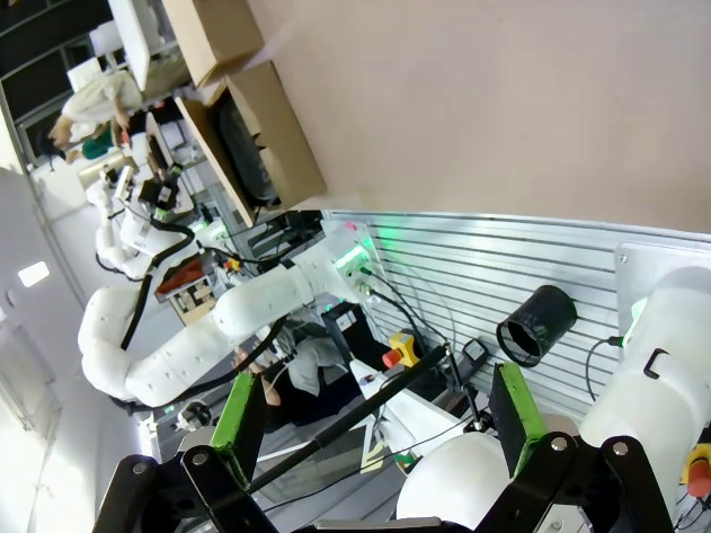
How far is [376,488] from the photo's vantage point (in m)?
3.161

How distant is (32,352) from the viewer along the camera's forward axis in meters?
2.565

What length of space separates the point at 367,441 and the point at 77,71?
5368 mm

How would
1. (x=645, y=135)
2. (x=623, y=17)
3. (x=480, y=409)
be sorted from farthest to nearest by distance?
(x=480, y=409), (x=645, y=135), (x=623, y=17)

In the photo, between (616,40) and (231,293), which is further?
(231,293)

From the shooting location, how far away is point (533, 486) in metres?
0.076

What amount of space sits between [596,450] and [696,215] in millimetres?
241

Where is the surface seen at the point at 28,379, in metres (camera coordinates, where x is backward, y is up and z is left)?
(-2.271, -0.819, 2.423)

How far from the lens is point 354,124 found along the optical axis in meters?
0.524

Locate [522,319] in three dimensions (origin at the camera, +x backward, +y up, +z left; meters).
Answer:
(-0.543, -0.074, -0.235)

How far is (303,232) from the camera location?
3020 millimetres

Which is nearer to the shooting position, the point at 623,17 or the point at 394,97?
the point at 623,17

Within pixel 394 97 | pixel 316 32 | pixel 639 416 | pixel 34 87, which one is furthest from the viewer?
pixel 34 87

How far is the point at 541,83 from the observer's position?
281mm

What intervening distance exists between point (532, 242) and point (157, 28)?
172.4cm

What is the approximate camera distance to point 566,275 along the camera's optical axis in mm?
527

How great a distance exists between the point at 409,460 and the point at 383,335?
1.346ft

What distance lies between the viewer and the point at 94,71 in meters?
4.041

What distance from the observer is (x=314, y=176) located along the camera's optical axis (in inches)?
26.54

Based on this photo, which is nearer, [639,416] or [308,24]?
[639,416]

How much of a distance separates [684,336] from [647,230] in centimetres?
13.8

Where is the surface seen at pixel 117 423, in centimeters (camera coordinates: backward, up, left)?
(-337.1, -153.2, 234.5)

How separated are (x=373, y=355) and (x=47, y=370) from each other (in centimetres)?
271.8
